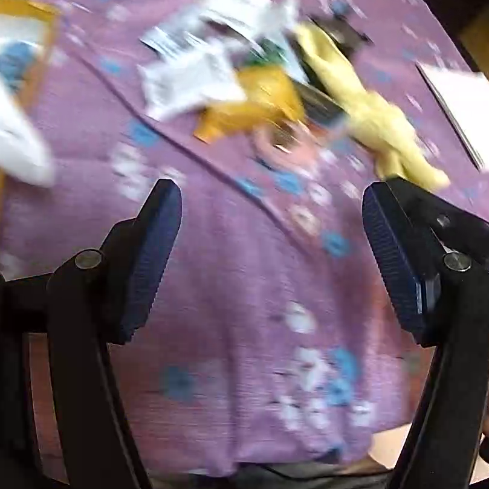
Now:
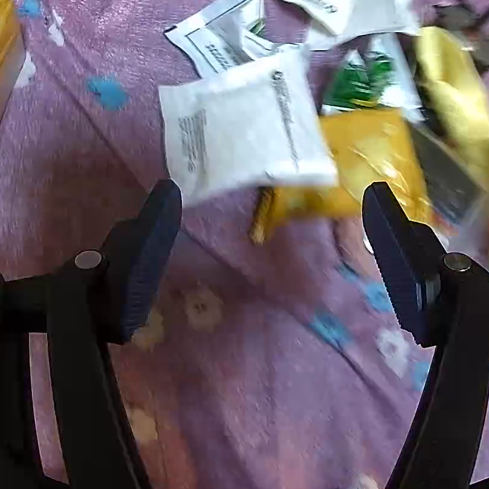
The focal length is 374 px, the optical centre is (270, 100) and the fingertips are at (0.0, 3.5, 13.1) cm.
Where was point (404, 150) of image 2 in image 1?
[288, 87]
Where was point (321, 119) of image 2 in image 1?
[237, 74]
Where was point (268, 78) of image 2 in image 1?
[204, 56]
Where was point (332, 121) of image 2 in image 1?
[243, 74]
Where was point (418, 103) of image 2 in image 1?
[302, 71]
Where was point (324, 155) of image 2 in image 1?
[238, 87]
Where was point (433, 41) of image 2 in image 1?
[310, 34]
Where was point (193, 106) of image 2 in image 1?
[160, 73]
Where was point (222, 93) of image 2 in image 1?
[176, 66]
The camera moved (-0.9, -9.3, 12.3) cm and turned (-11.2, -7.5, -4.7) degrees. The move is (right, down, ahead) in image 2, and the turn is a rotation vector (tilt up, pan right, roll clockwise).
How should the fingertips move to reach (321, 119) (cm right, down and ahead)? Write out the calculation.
Match in image 1: (237, 74)
Lens distortion: small
Corrected for the turn = (237, 74) rotated by (11.2, 7.5, 4.7) degrees = (291, -2)
Parallax in y = -2 - 119 = -121 px
Pixels from centre = -2 - 100 = -102 px
Depth = (focal length * move down - pixels from centre * move ahead) / parallax = (374 * (-9.3) - (-102) * 12.3) / (-121) = (-3478.2 - (-1254.6)) / (-121) = -2223.6 / (-121) = 18.4 cm
Right of the camera = (x - centre x) * depth / focal length = (321 - 270) * 18.4 / 374 = 2.5 cm
Down from the camera = (y - centre y) * depth / focal length = (119 - 100) * 18.4 / 374 = 0.9 cm
Offset = (right, down, depth) - fingertips = (2.5, 0.9, 18.4) - (0.0, 3.5, 13.1) = (2.5, -2.6, 5.3) cm
Would the fingertips close on that exact spot? no
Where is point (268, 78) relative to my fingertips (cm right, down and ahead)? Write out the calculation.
Match in image 1: (204, 56)
Lens distortion: small
Corrected for the turn = (204, 56) rotated by (11.2, 7.5, 4.7) degrees = (259, -23)
Parallax in y = -23 - 78 = -101 px
Pixels from centre = -23 - 100 = -123 px
Depth = (focal length * move down - pixels from centre * move ahead) / parallax = (374 * (-9.3) - (-123) * 12.3) / (-101) = (-3478.2 - (-1512.9)) / (-101) = -1965.3 / (-101) = 19.5 cm
Right of the camera = (x - centre x) * depth / focal length = (268 - 270) * 19.5 / 374 = -0.1 cm
Down from the camera = (y - centre y) * depth / focal length = (78 - 100) * 19.5 / 374 = -1.1 cm
Offset = (right, down, depth) - fingertips = (-0.1, -1.1, 19.5) - (0.0, 3.5, 13.1) = (-0.1, -4.6, 6.4) cm
Would the fingertips close on that exact spot? no
